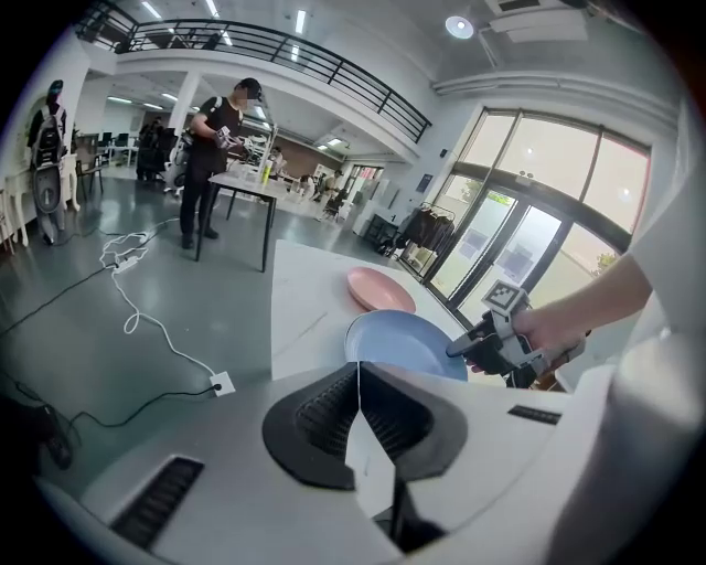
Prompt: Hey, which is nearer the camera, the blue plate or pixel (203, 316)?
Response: the blue plate

